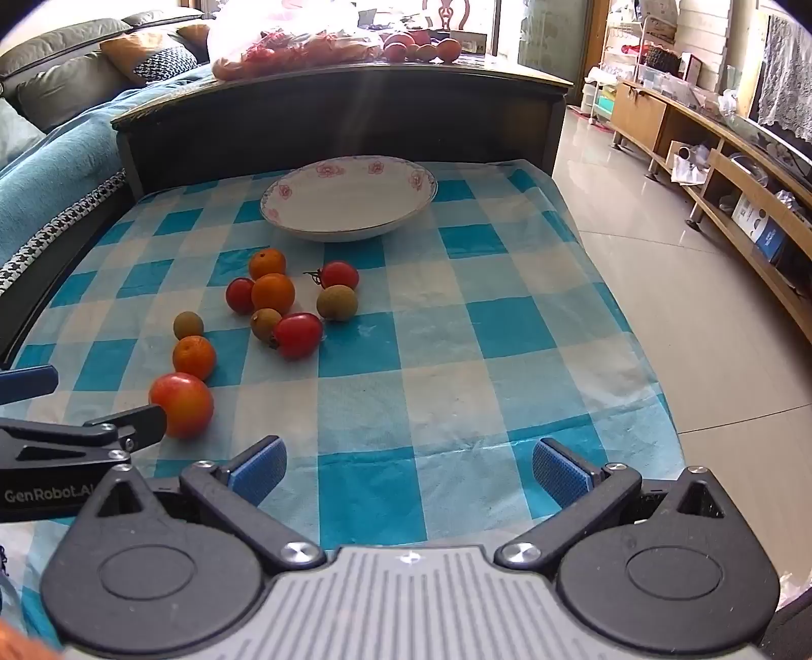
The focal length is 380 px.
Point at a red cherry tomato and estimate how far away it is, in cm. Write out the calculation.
Position in the image: (297, 333)
Edges: (276, 341), (323, 329)
Size in pixels = √((323 - 276)² + (341 - 329)²) = 49 px
Physical size ≈ 3.1 cm
Distance from the camera = focal length · physical size / size in pixels = 380 · 3.1 / 49 = 24.0 cm
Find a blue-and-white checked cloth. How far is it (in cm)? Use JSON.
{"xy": [488, 337], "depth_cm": 25.3}
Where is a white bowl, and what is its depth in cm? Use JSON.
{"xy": [350, 198], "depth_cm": 37.3}
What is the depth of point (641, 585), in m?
0.039
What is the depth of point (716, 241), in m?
0.908
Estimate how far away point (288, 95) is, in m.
0.357
